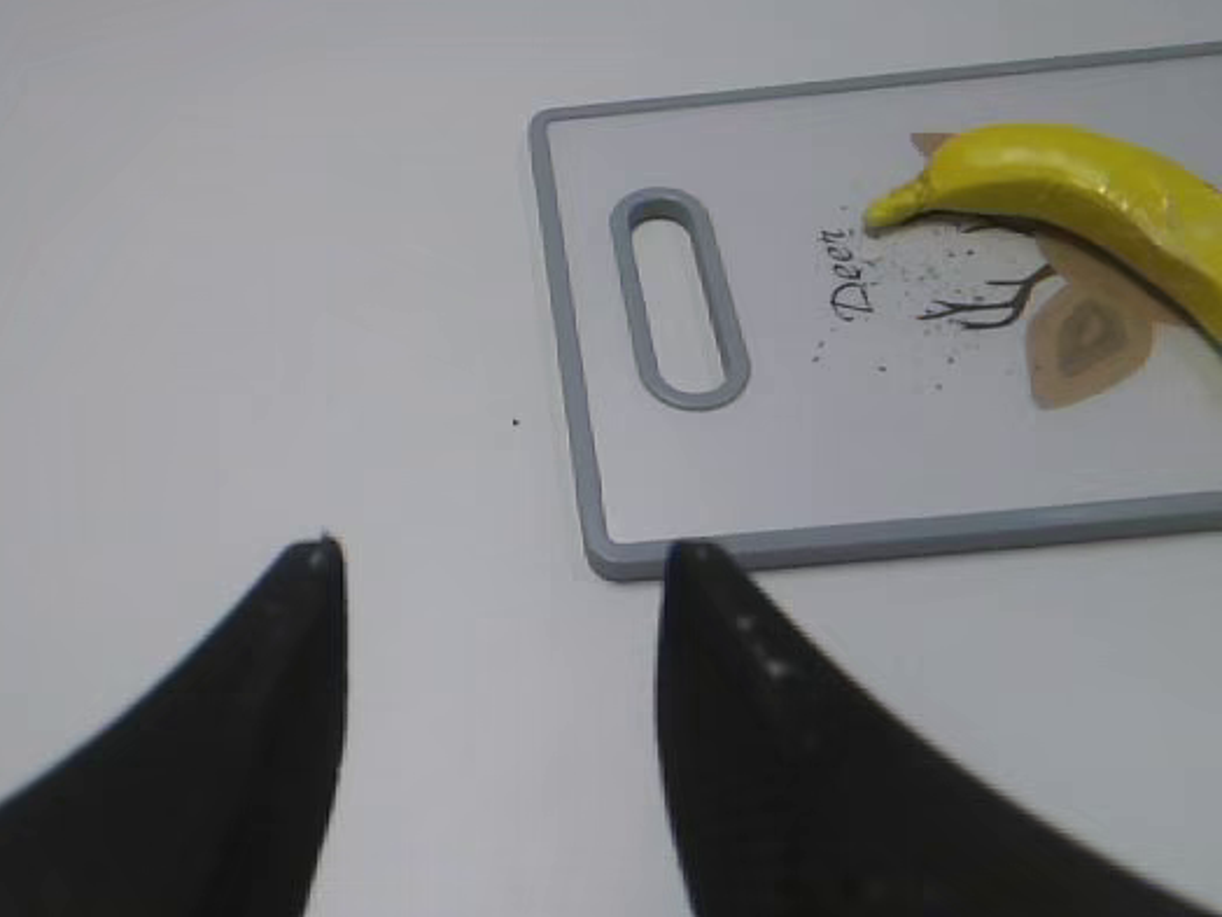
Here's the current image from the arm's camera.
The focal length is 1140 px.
Prompt: Set the gripper width for the handle seen at (675, 206): how wide is it? Round it. Spell it out.
Response: four centimetres

Prompt: Tell me how far it is between the banana seen at (1111, 192) and the handle seen at (675, 206). Round it. Spell it out.
Response: sixteen centimetres

